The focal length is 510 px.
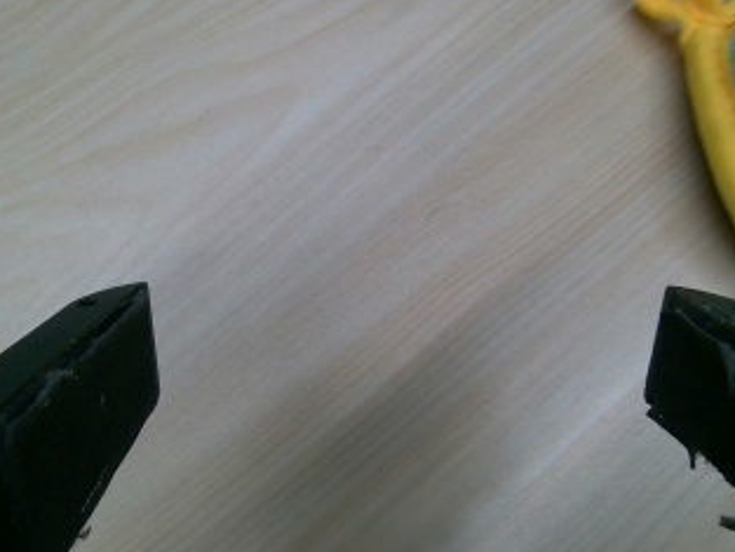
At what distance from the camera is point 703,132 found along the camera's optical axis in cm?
15.2

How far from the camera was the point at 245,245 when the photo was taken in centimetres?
14.7

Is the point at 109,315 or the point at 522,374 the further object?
the point at 522,374

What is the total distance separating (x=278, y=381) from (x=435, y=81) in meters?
0.10

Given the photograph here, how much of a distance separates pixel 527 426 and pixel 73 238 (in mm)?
138

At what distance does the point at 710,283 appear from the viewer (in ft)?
0.49

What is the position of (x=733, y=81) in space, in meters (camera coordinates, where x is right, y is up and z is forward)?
(0.105, 0.056, 0.148)

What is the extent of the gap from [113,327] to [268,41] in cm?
12.3

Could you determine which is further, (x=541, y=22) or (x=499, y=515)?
(x=541, y=22)

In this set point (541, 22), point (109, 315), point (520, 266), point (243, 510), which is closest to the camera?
point (109, 315)

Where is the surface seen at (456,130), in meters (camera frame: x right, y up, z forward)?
(0.028, 0.045, 0.160)

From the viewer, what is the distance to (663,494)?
0.441ft

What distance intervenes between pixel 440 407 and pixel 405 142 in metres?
0.08

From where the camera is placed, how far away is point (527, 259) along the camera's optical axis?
15.0 centimetres

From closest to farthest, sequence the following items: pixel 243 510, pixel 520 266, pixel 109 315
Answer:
pixel 109 315
pixel 243 510
pixel 520 266

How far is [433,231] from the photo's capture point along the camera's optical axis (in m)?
0.15

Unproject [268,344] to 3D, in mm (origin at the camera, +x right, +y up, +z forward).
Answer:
(-27, -19, 140)

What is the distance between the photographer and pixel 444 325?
143 mm

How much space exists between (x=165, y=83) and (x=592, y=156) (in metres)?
0.14

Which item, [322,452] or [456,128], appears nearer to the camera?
[322,452]

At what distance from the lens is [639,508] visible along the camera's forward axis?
13.3 centimetres

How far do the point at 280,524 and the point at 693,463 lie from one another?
10.3 cm

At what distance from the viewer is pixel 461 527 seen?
13.0 cm
